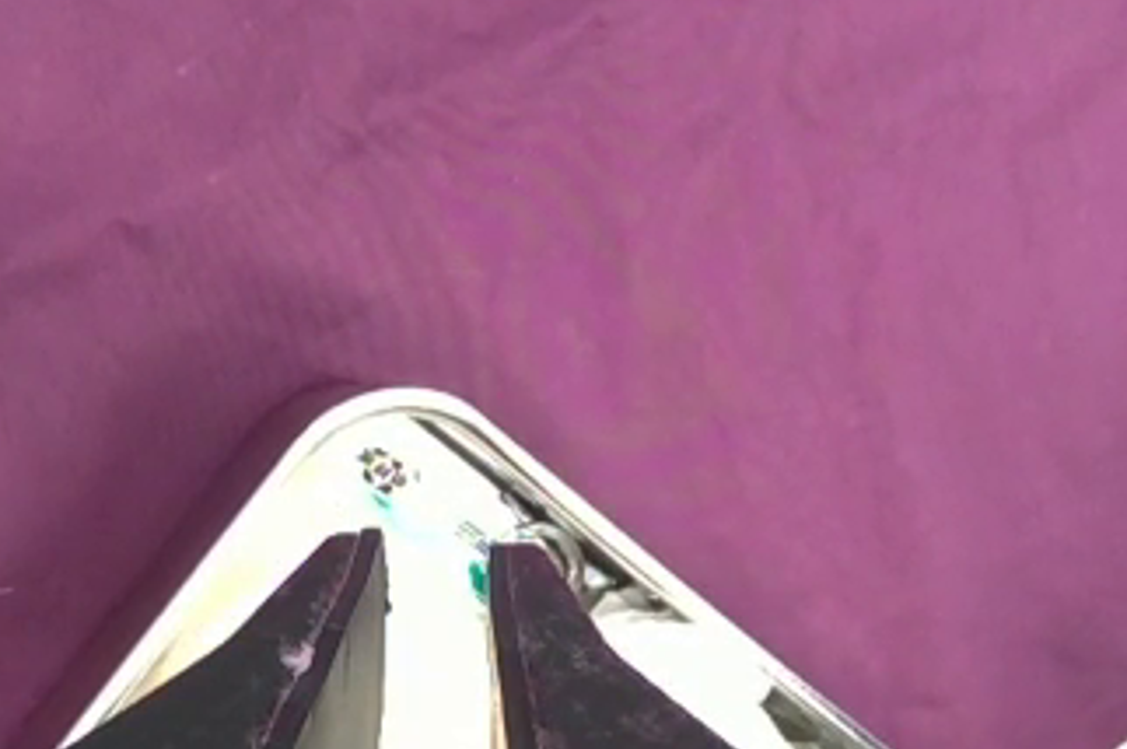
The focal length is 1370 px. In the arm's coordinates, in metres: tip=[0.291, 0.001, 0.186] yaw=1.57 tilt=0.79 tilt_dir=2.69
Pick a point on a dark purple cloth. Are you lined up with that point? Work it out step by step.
Dark purple cloth: at (876, 40)
Spot straight below the gripper: (147, 348)
Offset right in the picture ≈ 0.196 m
Offset up in the picture ≈ 0.070 m
Picture right, in the arm's axes = (cos(yaw), sin(yaw)) = (cos(1.57), sin(1.57)) = (0.001, 1.000)
Picture up, in the arm's axes = (-sin(yaw), cos(yaw)) = (-1.000, 0.001)
Move = offset right · picture right + offset up · picture up = 0.196 · (0.001, 1.000) + 0.070 · (-1.000, 0.001) = (-0.070, 0.196) m
New position = tip + move = (0.291, 0.001) + (-0.070, 0.196) = (0.221, 0.197) m
Distance to move = √((-0.070)² + 0.196²) = 0.208 m
Lined up (within 0.02 m)? 0.208 ≥ 0.02, so no
